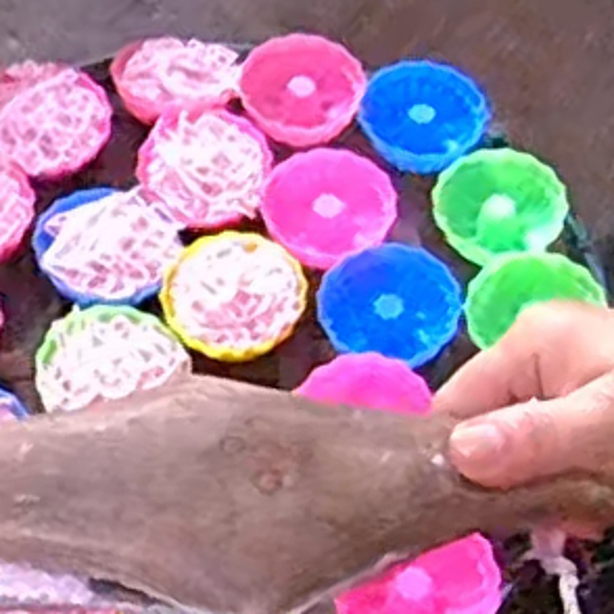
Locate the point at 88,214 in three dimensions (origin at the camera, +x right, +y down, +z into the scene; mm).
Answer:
(-97, -42, 529)

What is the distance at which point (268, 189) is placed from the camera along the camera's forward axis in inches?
21.66

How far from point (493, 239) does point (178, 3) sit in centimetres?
73.6

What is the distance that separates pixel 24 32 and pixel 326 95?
0.658 metres

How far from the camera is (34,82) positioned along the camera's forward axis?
0.566 meters

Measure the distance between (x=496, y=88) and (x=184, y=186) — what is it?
26.88 inches

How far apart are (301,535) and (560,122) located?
89.9 cm

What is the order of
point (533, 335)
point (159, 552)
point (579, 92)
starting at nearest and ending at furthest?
point (159, 552) < point (533, 335) < point (579, 92)

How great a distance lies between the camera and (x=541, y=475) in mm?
333

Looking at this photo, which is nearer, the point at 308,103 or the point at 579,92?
the point at 308,103

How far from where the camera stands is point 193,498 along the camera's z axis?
0.984 feet

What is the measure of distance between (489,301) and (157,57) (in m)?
0.212

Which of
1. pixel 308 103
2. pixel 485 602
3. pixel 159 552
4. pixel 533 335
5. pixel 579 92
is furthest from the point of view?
pixel 579 92

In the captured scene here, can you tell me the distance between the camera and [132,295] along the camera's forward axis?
20.25 inches

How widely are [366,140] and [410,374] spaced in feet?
0.489

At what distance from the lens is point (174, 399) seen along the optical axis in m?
0.320

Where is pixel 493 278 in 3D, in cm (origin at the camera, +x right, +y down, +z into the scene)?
(8.5, -1.3, 52.1)

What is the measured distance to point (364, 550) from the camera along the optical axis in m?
0.315

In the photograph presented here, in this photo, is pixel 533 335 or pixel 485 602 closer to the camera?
pixel 533 335

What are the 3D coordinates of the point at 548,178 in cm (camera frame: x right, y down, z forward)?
(11.6, -6.2, 54.8)

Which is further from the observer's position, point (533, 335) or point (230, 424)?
point (533, 335)

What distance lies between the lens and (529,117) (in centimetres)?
115.3

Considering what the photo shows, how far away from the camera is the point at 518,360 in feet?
1.191
